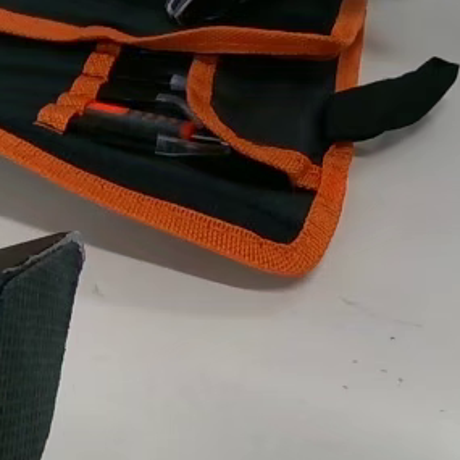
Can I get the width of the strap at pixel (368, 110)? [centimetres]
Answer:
1.8 centimetres
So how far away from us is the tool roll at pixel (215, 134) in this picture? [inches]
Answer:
8.3 inches
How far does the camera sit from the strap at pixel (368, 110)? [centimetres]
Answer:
22.1 centimetres
